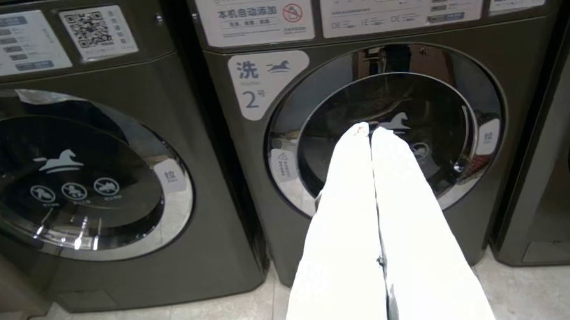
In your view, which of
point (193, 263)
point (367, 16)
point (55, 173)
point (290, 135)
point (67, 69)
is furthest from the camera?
point (193, 263)

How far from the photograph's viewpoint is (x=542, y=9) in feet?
2.350

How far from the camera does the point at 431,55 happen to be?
0.774m

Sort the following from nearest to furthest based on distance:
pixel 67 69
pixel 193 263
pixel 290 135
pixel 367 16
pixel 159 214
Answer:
pixel 367 16, pixel 67 69, pixel 290 135, pixel 159 214, pixel 193 263

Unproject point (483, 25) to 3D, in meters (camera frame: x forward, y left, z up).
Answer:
(0.733, -0.362, 0.246)

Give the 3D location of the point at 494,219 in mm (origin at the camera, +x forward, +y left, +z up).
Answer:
(1158, -610, -174)

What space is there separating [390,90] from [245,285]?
0.824 meters

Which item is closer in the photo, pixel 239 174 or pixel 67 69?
pixel 67 69

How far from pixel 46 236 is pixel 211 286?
477 mm

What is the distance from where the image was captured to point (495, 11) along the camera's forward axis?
0.715 meters

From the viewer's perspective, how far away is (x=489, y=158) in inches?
38.01

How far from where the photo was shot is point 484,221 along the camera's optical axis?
1140 mm

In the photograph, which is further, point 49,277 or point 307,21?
point 49,277

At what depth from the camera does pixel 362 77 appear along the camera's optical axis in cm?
81.7

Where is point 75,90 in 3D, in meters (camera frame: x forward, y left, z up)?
(0.837, 0.390, 0.130)

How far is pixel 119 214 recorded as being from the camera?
110.1 centimetres

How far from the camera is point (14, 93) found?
84.4 centimetres

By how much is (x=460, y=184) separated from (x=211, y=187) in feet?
2.041

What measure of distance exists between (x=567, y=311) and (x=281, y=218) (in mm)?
903

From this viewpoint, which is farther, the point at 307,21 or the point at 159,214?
the point at 159,214

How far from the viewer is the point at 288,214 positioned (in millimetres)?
1099

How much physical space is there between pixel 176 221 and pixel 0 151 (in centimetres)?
40.0

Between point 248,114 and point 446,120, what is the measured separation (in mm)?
432
